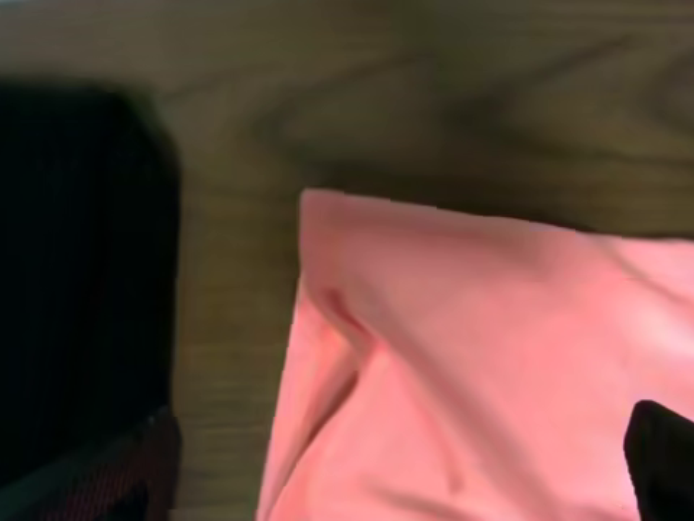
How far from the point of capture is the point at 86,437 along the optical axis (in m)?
0.22

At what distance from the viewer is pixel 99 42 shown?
277mm

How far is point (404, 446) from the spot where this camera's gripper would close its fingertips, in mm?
121

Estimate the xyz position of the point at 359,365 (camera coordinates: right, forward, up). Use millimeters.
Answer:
(6, 214, -48)

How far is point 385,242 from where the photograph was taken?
224 mm

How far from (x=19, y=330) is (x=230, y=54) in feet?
0.56

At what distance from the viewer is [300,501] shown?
206 millimetres

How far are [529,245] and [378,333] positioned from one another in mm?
82

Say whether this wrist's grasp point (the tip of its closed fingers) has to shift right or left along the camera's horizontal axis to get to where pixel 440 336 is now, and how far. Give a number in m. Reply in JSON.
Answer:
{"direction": "right", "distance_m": 0.034}

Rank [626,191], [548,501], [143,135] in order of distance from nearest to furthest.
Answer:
[548,501] → [626,191] → [143,135]

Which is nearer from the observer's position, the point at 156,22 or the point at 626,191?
the point at 626,191

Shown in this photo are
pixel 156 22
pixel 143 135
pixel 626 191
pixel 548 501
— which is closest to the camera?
pixel 548 501

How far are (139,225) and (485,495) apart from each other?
0.667 feet

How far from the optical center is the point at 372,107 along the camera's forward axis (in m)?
0.24

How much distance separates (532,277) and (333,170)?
0.11 m

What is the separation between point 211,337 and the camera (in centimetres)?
23.1

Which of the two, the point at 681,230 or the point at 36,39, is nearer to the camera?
the point at 681,230

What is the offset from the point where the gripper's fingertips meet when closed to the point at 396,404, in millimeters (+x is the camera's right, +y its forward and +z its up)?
(14, 114, -31)

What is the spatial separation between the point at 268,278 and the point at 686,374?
0.647ft

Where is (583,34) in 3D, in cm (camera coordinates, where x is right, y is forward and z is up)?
(12.6, 23.8, 12.1)

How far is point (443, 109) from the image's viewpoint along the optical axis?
24.0cm

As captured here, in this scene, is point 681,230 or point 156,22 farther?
point 156,22

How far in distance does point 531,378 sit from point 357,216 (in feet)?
0.36

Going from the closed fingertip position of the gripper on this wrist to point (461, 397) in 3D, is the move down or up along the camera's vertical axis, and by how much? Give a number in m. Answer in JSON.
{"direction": "down", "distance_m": 0.027}

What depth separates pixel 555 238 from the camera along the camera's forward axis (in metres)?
0.21

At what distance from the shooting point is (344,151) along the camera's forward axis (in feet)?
0.79

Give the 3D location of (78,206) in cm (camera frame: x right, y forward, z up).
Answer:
(-12.1, 22.6, 2.5)
